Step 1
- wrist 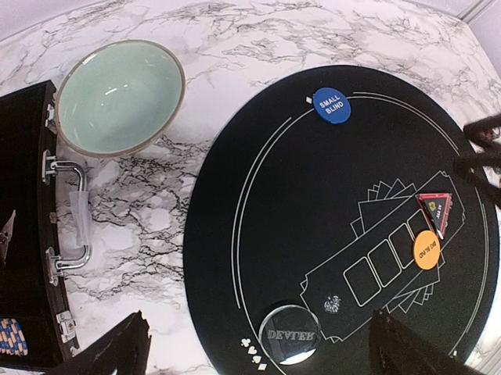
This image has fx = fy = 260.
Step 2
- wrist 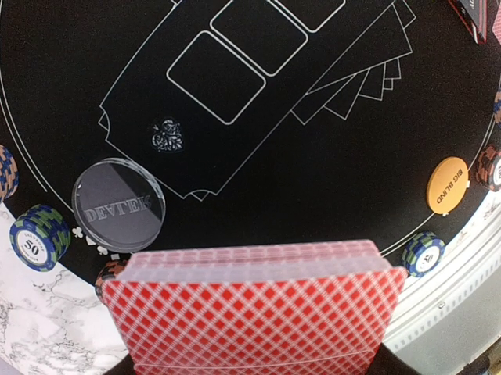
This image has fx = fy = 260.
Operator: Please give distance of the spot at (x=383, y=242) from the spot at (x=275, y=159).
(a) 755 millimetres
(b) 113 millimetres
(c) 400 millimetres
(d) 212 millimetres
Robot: (b)
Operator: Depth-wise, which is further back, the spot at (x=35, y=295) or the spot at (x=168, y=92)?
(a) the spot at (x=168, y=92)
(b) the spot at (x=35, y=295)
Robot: (b)
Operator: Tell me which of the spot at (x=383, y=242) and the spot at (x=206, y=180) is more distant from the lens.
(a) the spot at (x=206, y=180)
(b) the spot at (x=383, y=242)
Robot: (b)
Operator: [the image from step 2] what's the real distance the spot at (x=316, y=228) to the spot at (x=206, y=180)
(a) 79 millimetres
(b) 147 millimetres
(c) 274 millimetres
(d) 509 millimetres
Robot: (a)
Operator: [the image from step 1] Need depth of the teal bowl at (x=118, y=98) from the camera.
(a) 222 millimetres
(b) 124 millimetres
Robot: (a)
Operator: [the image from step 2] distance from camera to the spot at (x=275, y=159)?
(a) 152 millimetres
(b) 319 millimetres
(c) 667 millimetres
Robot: (a)
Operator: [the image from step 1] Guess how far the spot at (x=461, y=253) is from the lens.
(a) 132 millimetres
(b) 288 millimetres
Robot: (b)
